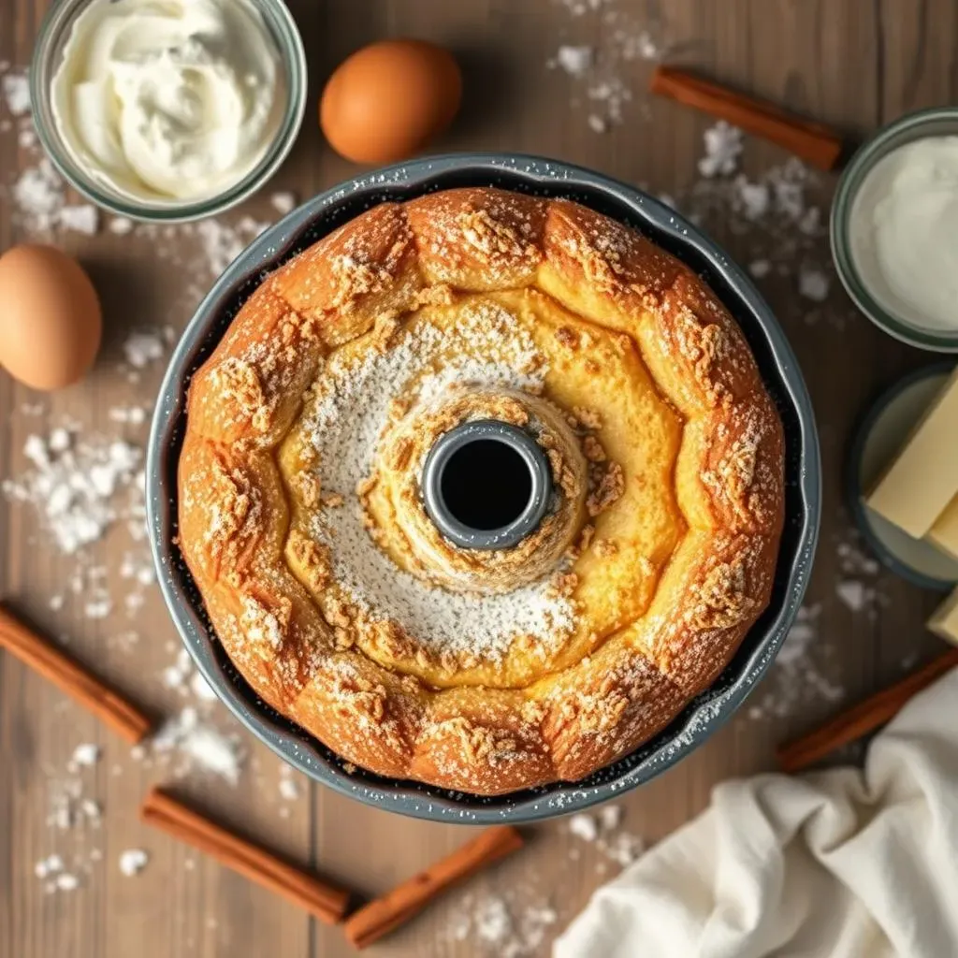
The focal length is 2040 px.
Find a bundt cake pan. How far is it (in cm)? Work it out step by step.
Position in the image: (621, 211)
Edges: (156, 413), (812, 543)
Span in the image = √((812 − 156)² + (543 − 413)²) = 669 px
Actual span ≈ 22.8 cm
Distance = focal length × actual span ÷ span in the image = 2040 × 22.8 ÷ 669 = 69.5 cm
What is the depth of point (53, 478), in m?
0.824
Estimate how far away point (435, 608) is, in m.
0.679
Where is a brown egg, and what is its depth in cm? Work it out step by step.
Position in the image: (390, 100)
Edges: (326, 134), (457, 65)
Span in the image = √((457 − 326)² + (134 − 65)²) = 148 px
Actual span ≈ 5.6 cm
Distance = focal length × actual span ÷ span in the image = 2040 × 5.6 ÷ 148 = 77.2 cm
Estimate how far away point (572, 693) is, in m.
0.672
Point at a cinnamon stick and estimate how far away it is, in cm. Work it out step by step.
Position in the image: (245, 857)
Edges: (144, 800), (345, 913)
Span in the image = √((345 − 144)² + (913 − 800)²) = 231 px
Actual span ≈ 9.3 cm
Distance = focal length × actual span ÷ span in the image = 2040 × 9.3 ÷ 231 = 82.1 cm
